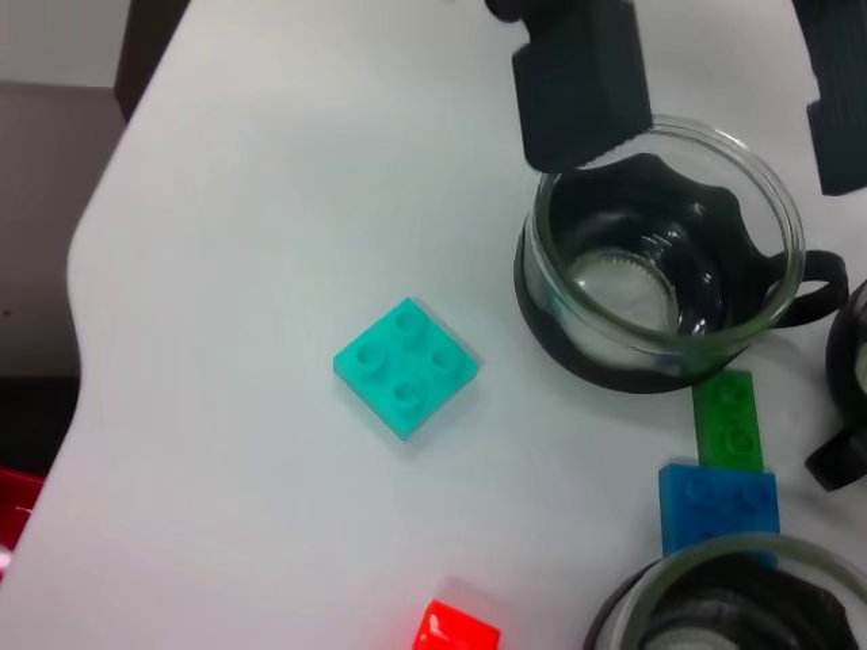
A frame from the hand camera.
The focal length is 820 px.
If the picture were rotated 270 degrees clockwise, would the green block seen at 724,400 appear below or above the teal block seen at 404,366?
Above
Were this image turned on its side clockwise, would the green block seen at 724,400 be shown below or above the teal block seen at 404,366?
Below
